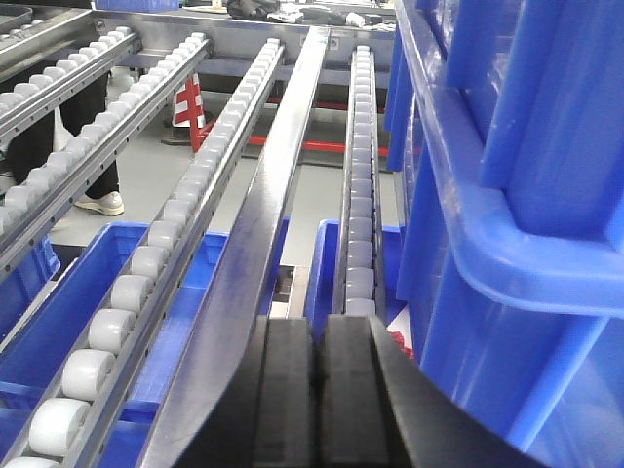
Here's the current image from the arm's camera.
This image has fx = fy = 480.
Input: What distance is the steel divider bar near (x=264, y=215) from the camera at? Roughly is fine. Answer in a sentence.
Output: The steel divider bar near (x=264, y=215) sits about 16 inches away.
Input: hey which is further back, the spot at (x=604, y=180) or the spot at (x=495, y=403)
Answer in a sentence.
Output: It's the spot at (x=495, y=403).
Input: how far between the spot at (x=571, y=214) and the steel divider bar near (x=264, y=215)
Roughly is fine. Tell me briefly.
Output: Roughly 12 inches.
